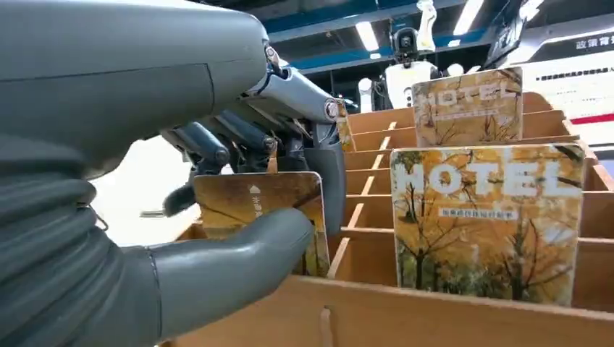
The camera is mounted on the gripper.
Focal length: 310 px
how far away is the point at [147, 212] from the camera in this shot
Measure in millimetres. ~638mm
